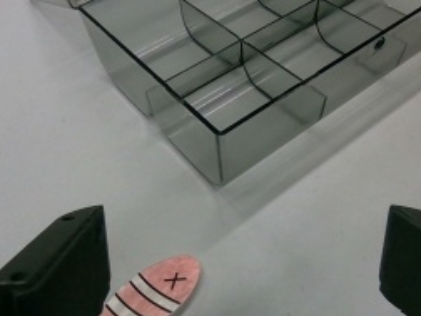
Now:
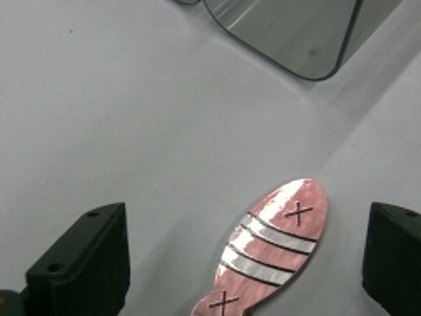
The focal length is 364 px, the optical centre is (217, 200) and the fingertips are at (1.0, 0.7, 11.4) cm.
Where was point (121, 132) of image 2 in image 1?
[70, 199]
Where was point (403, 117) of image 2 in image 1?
[278, 223]
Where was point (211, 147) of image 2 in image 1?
[130, 221]
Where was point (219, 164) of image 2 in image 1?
[132, 234]
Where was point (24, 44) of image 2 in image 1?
[28, 124]
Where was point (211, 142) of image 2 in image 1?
[132, 217]
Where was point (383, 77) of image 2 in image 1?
[272, 191]
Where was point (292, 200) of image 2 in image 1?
[173, 269]
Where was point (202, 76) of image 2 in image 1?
[143, 168]
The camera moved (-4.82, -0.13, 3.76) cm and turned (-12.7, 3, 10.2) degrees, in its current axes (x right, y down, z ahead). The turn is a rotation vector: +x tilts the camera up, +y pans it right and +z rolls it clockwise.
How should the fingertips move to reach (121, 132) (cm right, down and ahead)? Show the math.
In image 1: (70, 199)
Lens distortion: small
Corrected for the turn = (70, 199) rotated by (12.7, -3, -10.2) degrees = (39, 146)
Disparity in x = 39 - 121 = -82 px
Pixels from centre = 39 - 217 = -178 px
Depth = (focal length · move right - pixels from centre · move ahead) / disparity = (364 · (-4.82) - (-178) · 3.76) / (-82) = (-1754.48 - (-669.28)) / (-82) = -1085.2 / (-82) = 13.2 cm
Right of the camera = (x - centre x) · depth / focal length = (121 - 217) · 13.2 / 364 = -3.5 cm
Down from the camera = (y - centre y) · depth / focal length = (132 - 200) · 13.2 / 364 = -2.5 cm
From the fingertips = (right, down, depth) - fingertips = (-3.5, -2.5, 13.2) - (1.0, 0.7, 11.4) = (-4.5, -3.2, 1.8) cm
Is that point where the fingertips would close? no
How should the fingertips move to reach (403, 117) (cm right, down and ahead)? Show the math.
In image 1: (278, 223)
Lens distortion: small
Corrected for the turn = (278, 223) rotated by (12.7, -3, -10.2) degrees = (255, 133)
Disparity in x = 255 - 403 = -148 px
Pixels from centre = 255 - 217 = 38 px
Depth = (focal length · move right - pixels from centre · move ahead) / disparity = (364 · (-4.82) - 38 · 3.76) / (-148) = (-1754.48 - 142.88) / (-148) = -1897.36 / (-148) = 12.8 cm
Right of the camera = (x - centre x) · depth / focal length = (403 - 217) · 12.8 / 364 = 6.5 cm
Down from the camera = (y - centre y) · depth / focal length = (117 - 200) · 12.8 / 364 = -2.9 cm
From the fingertips = (right, down, depth) - fingertips = (6.5, -2.9, 12.8) - (1.0, 0.7, 11.4) = (5.5, -3.6, 1.4) cm
Is that point where the fingertips would close? no
